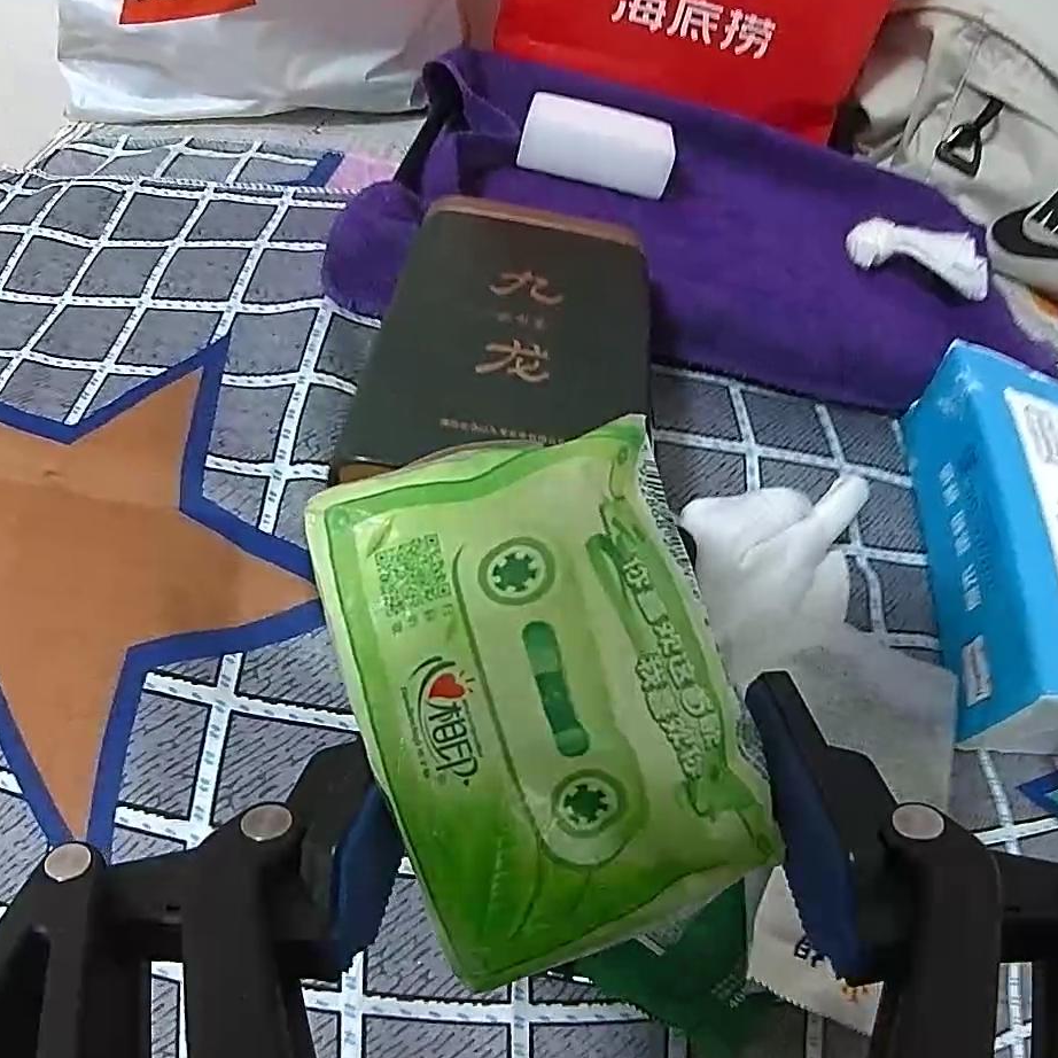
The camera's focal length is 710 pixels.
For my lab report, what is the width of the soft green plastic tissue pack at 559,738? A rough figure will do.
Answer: Roughly 0.05 metres.
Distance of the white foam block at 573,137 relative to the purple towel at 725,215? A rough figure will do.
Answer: Roughly 0.10 metres.
